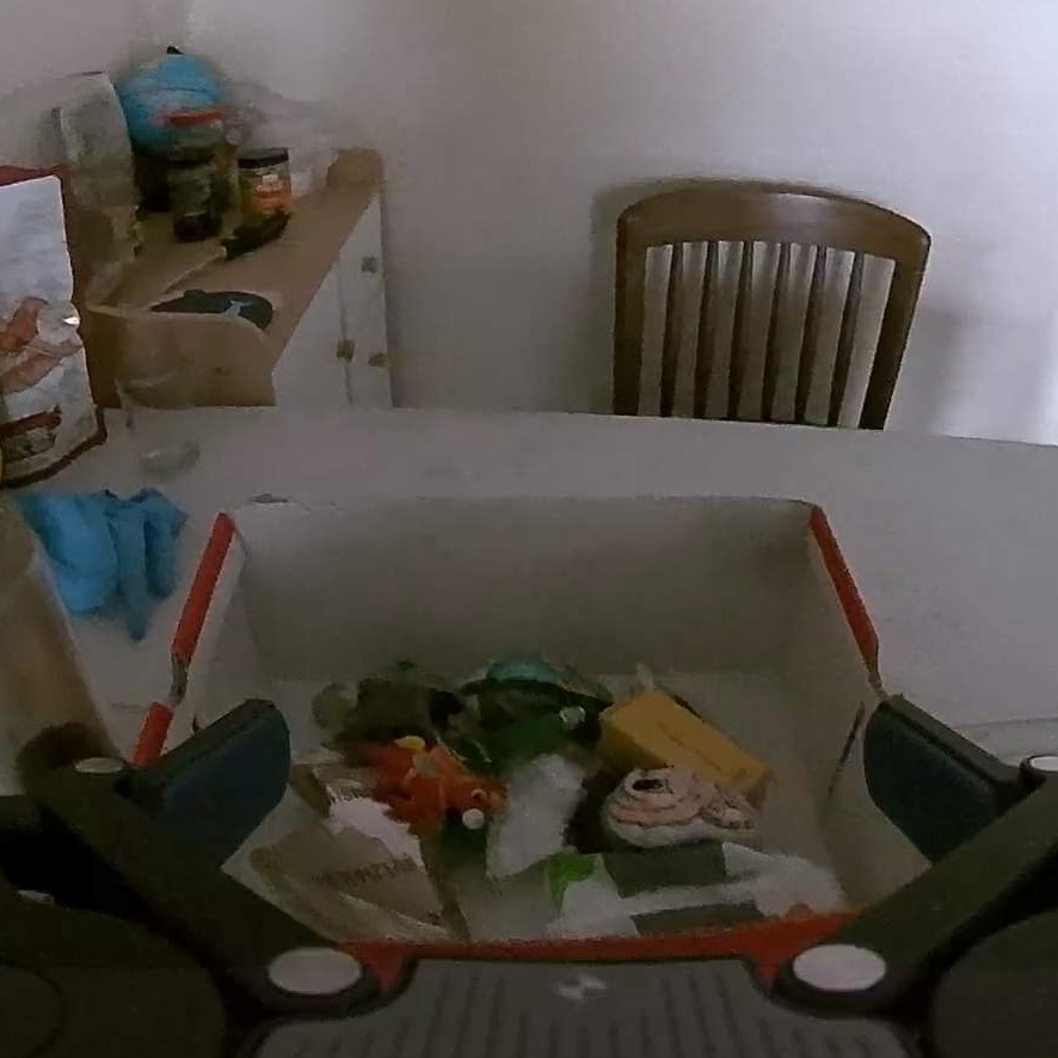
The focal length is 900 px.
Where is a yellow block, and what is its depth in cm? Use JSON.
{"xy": [676, 732], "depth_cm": 36.3}
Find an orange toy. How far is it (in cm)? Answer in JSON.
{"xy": [434, 777], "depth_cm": 33.2}
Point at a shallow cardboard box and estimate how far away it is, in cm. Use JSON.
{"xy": [840, 589], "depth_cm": 36.1}
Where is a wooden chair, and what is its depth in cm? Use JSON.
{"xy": [767, 308], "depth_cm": 123.9}
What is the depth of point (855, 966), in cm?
5.8
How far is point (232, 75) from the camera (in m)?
1.066
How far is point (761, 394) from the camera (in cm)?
130.3
